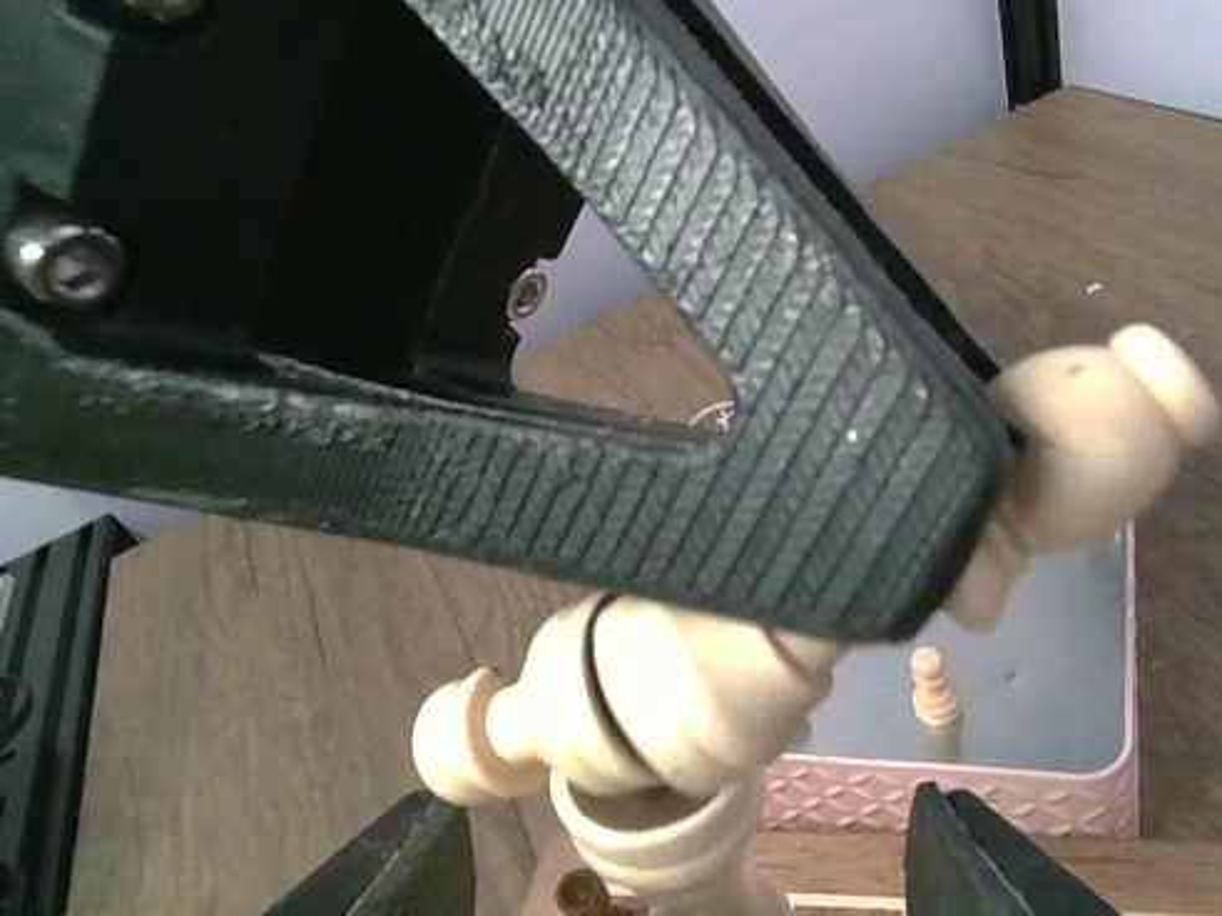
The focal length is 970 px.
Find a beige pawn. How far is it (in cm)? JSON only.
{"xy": [1111, 411], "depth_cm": 5.7}
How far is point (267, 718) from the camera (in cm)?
43.5
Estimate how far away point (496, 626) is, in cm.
43.4
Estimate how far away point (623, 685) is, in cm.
6.7
